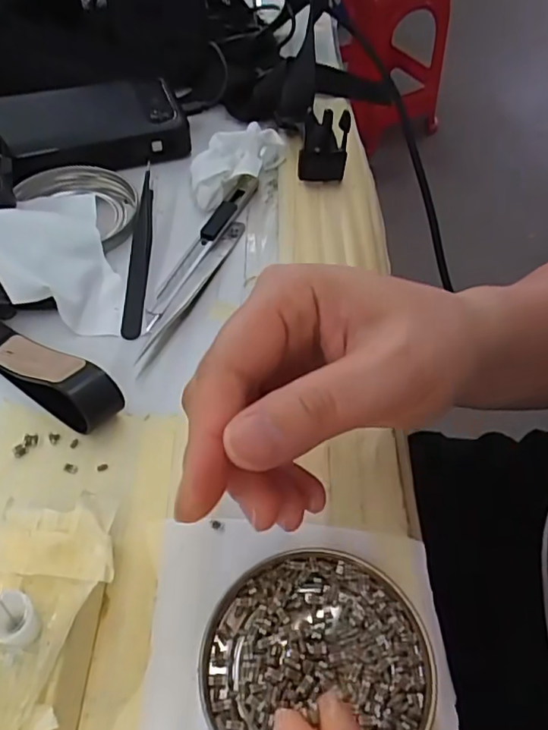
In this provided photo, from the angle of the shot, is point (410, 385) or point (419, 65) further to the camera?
point (419, 65)

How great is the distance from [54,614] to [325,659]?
3.68 inches

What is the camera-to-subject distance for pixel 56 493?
9.45 inches

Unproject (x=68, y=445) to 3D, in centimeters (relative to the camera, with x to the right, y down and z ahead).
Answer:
(-9.2, 3.6, 25.5)

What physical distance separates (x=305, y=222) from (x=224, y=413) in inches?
8.46

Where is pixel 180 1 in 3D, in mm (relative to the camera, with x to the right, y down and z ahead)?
(-74, -286, 449)

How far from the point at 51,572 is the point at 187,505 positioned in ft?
0.221

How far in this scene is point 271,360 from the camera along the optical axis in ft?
0.573

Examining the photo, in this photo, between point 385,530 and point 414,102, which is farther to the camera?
point 414,102

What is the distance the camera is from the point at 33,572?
7.45 inches

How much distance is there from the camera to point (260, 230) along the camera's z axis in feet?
1.140

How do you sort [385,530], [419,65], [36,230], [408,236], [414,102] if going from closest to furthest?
[385,530] < [36,230] < [408,236] < [414,102] < [419,65]

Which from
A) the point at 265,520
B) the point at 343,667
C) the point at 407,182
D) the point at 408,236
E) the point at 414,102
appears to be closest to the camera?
the point at 265,520

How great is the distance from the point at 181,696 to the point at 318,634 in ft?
0.171

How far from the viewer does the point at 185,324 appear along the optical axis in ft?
0.981

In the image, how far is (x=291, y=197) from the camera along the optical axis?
0.361m

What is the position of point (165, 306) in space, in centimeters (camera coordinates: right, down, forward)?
(-5.8, -3.1, 30.4)

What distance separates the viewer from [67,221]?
32.6 centimetres

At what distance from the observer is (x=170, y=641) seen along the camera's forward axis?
208mm

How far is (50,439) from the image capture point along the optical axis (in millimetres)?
256

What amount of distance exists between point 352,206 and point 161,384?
170 mm

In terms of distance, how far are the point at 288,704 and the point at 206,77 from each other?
0.424 m

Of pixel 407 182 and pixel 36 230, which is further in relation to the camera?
pixel 407 182
